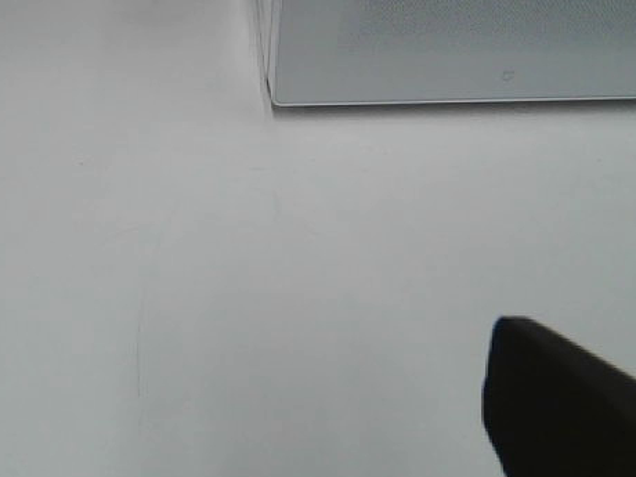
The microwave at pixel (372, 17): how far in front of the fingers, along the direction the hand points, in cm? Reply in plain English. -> The approach-axis offset between the TCP and the microwave at pixel (372, 17) is 38.5 centimetres.
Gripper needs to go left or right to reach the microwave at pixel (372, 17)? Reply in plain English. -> To bring the tool in line with the microwave at pixel (372, 17), nudge it right.
